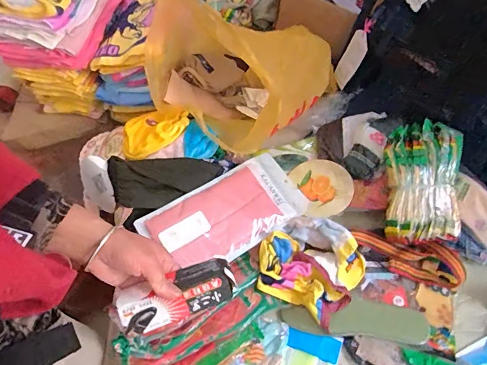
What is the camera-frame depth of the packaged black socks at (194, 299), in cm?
44.6
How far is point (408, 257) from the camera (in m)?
0.696
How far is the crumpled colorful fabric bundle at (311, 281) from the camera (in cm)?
68.4
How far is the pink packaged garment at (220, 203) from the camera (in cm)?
71.1
